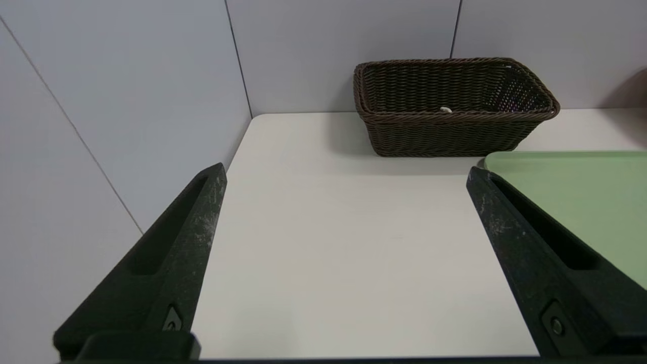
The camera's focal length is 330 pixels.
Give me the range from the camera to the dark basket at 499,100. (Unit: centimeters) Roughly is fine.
Roughly 60 cm from the viewpoint.
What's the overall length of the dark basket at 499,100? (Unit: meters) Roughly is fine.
Maybe 0.29 m.
